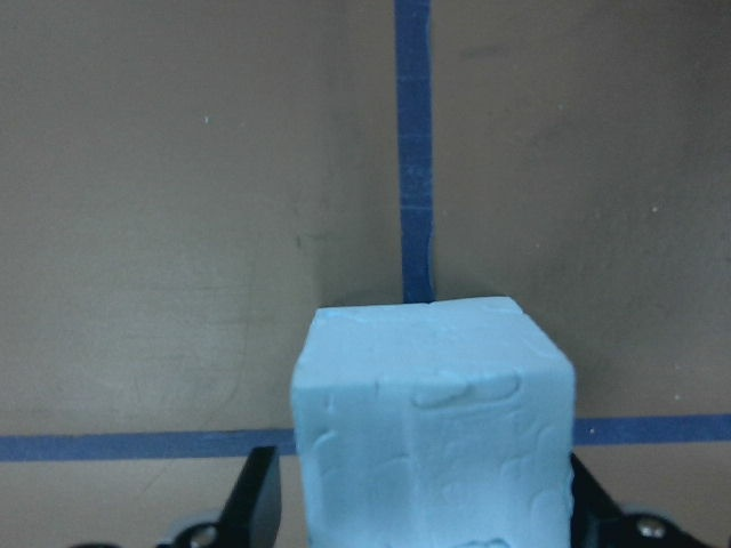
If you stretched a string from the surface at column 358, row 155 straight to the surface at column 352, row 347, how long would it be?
Approximately 60mm.

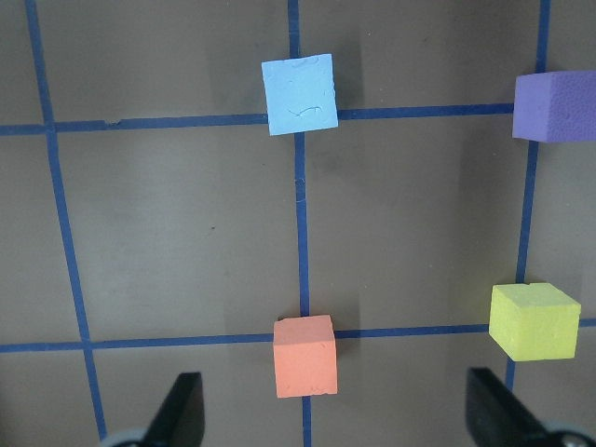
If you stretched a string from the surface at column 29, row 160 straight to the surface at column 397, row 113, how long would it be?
Approximately 369mm.

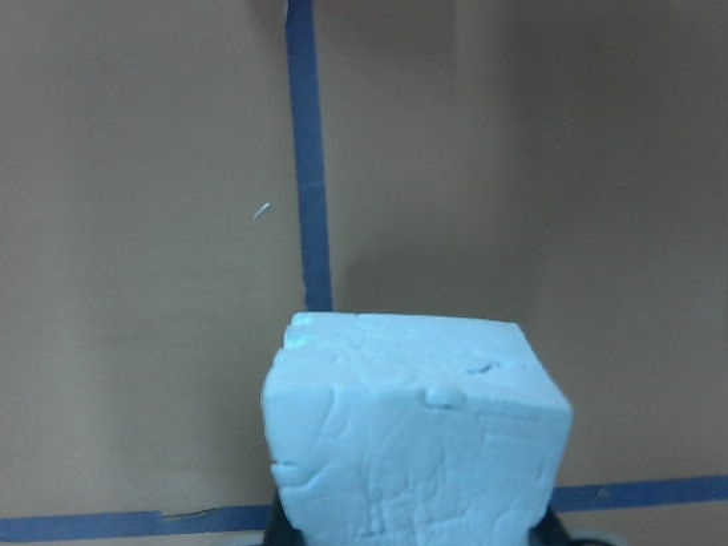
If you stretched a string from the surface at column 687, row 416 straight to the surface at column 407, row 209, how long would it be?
Approximately 129mm.

